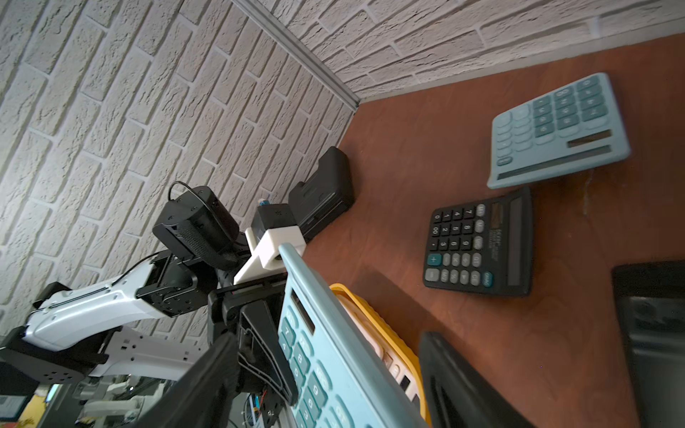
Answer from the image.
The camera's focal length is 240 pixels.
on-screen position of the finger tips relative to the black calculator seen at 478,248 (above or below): below
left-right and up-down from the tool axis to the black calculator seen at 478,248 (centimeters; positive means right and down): [19, 9]
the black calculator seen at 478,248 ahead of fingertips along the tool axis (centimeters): 19
